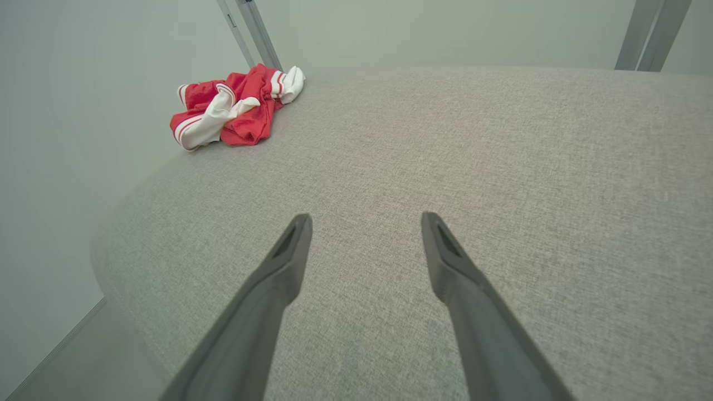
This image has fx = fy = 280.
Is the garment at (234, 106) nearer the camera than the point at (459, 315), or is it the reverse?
point at (459, 315)
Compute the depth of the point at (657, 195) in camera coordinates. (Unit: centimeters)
16.4
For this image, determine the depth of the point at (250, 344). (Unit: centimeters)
6.1
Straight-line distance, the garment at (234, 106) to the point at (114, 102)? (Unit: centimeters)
47.7
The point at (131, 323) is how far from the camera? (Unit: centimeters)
25.1
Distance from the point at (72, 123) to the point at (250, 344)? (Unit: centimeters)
78.6
